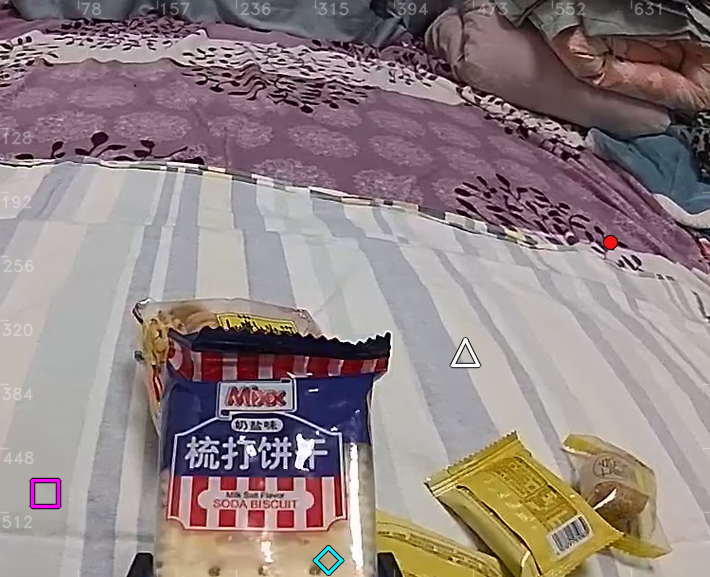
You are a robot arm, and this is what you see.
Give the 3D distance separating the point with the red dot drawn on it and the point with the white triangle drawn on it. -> 59.3 cm
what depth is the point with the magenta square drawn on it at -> 18.7 cm
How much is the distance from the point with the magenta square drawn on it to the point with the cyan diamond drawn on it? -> 14.1 cm
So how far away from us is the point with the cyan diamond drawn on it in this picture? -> 10.3 cm
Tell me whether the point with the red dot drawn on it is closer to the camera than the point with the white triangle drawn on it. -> Nope
